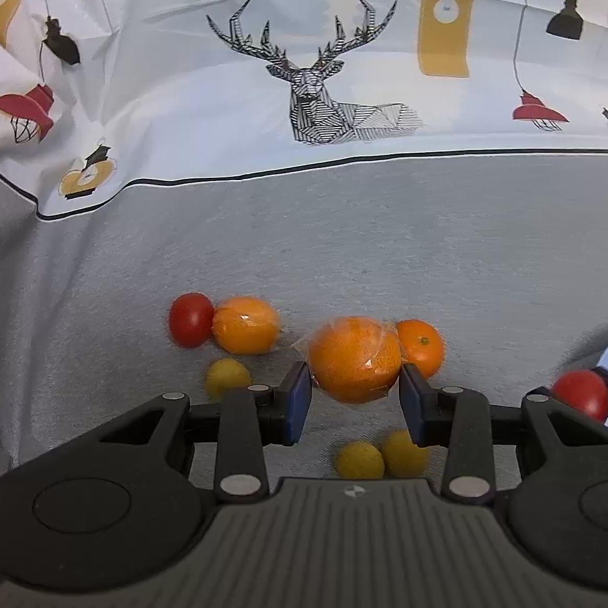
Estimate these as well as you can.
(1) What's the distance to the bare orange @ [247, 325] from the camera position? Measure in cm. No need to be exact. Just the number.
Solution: 22
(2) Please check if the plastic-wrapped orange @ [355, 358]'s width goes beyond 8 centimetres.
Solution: no
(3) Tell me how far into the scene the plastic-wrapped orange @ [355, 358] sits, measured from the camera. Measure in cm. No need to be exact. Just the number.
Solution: 14
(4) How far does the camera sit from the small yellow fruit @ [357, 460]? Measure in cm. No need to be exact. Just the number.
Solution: 19
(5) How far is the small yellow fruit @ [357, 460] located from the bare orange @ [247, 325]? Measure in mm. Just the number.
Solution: 97
